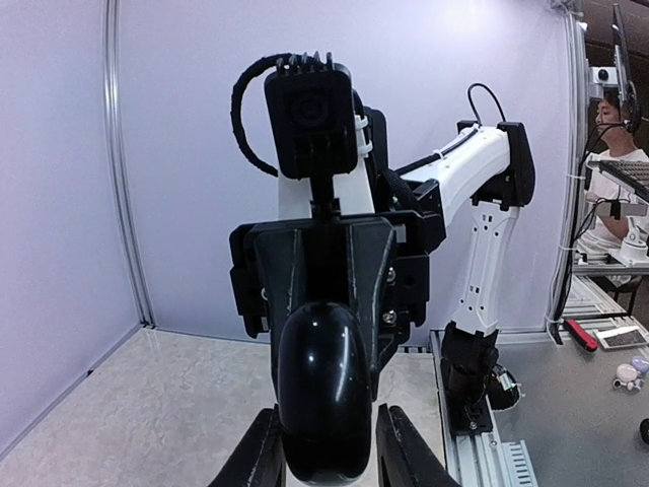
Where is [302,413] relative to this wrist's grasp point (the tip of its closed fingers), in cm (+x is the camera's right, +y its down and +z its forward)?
(-0.7, -1.1, -1.7)

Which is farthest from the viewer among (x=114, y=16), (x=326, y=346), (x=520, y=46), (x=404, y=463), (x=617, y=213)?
(x=114, y=16)

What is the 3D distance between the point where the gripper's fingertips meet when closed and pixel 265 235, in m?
0.09

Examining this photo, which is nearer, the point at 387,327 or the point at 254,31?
the point at 387,327

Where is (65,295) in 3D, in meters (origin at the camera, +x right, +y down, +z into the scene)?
(-0.553, 0.110, 0.618)

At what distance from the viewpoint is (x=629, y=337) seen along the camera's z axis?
61.3 centimetres

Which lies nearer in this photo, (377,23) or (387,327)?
(387,327)

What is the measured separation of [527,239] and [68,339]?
1005mm

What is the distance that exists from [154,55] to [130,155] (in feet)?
0.81

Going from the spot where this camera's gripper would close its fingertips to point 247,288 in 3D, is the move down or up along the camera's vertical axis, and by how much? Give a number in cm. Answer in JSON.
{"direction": "up", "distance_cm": 2.8}

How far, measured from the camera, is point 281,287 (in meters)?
0.14

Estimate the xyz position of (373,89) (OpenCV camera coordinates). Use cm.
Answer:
(9.2, -29.4, 63.7)

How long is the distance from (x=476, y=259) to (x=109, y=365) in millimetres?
755

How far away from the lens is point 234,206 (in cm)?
75.7

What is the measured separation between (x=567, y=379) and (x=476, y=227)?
1.266 feet

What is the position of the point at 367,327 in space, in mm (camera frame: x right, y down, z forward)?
(14, 28, 117)

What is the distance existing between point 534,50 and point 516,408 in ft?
2.20

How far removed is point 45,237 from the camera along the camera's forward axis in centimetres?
56.5

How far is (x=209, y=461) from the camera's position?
0.45m

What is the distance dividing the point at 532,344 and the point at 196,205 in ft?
2.66

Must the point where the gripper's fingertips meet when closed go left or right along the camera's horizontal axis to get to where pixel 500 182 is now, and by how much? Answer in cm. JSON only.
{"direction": "right", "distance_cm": 23.0}

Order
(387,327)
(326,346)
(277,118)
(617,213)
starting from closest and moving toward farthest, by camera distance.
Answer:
(326,346) < (277,118) < (387,327) < (617,213)

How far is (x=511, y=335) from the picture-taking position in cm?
71.8

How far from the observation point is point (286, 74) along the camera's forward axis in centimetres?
13.0

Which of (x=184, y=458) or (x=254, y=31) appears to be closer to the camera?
(x=184, y=458)

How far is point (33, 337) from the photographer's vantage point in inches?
20.60

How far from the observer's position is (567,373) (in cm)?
56.2
